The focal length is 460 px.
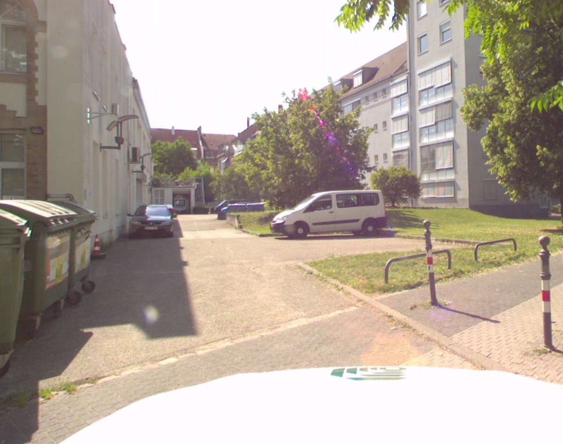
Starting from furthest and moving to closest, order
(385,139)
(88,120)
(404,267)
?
(385,139) > (88,120) > (404,267)

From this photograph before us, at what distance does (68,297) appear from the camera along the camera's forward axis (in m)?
6.83

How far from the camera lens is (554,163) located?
50.7 ft

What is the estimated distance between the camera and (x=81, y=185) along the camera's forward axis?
13.0 meters

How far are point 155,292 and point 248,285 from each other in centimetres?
142

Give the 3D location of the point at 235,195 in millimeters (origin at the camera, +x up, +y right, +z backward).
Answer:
(4389, -6771, -77264)

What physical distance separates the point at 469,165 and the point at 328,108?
1234 centimetres

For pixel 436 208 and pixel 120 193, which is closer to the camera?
pixel 120 193

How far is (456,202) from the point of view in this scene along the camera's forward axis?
33472 mm

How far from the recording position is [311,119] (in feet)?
103

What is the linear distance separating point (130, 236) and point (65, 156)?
8559mm

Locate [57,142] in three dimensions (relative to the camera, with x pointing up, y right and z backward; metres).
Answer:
(2.03, -5.49, -12.81)

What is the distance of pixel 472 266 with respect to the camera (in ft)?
28.2

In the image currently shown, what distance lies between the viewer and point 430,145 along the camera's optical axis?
36.3 meters

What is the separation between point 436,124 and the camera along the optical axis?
35.3m

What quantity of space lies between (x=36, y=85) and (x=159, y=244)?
6693 millimetres

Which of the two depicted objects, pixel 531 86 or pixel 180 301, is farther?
pixel 531 86

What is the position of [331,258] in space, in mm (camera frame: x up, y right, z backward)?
(-777, 1167, -10159)

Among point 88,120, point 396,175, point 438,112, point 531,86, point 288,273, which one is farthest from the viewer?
point 438,112

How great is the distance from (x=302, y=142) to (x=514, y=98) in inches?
515

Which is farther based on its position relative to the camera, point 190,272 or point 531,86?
point 531,86

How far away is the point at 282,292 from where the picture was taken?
24.0 ft

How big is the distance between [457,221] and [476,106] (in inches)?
318
